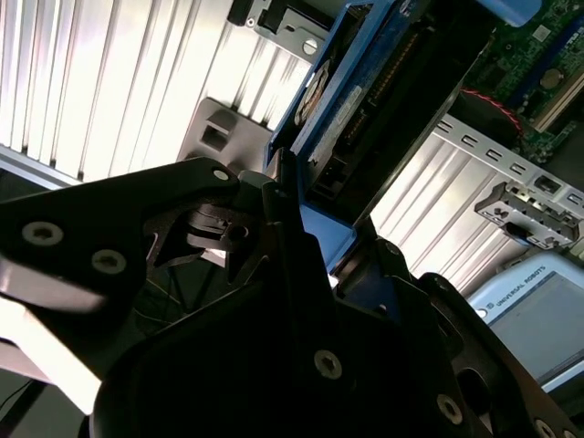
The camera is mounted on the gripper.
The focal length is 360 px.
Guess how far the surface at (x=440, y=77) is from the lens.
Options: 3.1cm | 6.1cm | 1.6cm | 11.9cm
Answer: 11.9cm
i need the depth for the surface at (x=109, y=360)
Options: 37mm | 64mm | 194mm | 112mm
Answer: 64mm
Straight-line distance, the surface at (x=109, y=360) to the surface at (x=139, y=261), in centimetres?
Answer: 1.9cm
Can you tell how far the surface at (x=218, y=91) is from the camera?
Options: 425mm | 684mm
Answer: 425mm
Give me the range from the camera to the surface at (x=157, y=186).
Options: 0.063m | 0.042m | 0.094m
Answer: 0.094m
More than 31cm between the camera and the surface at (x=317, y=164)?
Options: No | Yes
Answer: No
